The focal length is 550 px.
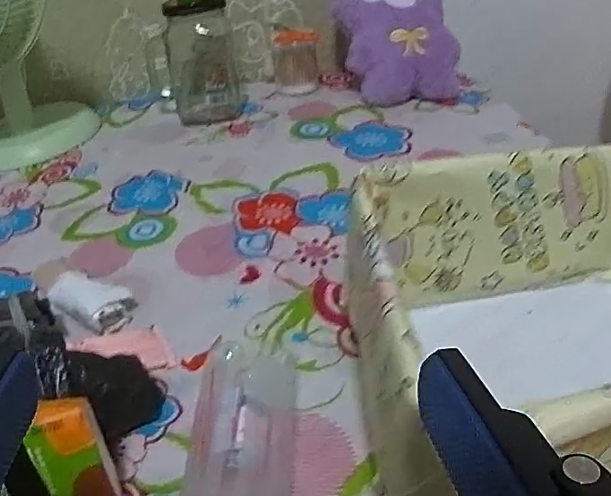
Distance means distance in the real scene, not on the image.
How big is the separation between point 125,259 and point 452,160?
0.819 feet

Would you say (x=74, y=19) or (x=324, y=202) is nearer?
(x=324, y=202)

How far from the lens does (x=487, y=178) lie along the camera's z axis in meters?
0.27

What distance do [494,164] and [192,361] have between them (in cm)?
19.7

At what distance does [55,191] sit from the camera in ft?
1.65

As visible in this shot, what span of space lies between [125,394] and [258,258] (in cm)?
15.4

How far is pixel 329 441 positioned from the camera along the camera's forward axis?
0.26 metres

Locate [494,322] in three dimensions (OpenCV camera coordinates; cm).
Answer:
(10.7, 4.3, 29.7)

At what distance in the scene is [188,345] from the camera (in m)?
0.32

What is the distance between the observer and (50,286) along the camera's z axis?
351 millimetres

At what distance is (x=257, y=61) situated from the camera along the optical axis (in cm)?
71.5

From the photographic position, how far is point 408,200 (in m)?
0.27

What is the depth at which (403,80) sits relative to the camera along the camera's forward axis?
593 millimetres

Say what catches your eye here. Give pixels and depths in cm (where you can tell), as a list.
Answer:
- yellow patterned storage box (580, 310): 29.8 cm
- clear plastic sleeve (240, 426)

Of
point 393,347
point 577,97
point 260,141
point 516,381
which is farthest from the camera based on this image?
point 577,97

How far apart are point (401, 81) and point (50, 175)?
0.40 m

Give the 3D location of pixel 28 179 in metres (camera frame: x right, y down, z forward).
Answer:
(-0.295, -0.071, 0.534)

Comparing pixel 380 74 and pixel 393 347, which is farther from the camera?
pixel 380 74
